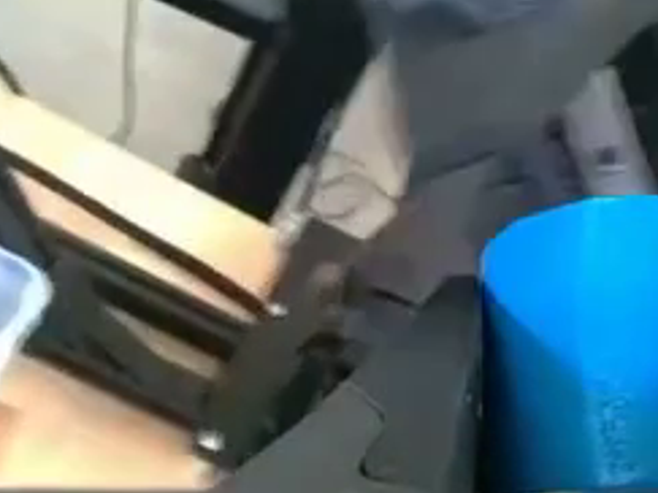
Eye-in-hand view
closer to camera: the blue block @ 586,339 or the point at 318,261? The blue block @ 586,339.
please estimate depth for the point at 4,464 46.1 cm.
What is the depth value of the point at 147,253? 56.8 cm.
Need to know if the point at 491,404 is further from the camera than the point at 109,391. No.
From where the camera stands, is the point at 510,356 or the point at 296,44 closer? The point at 510,356.
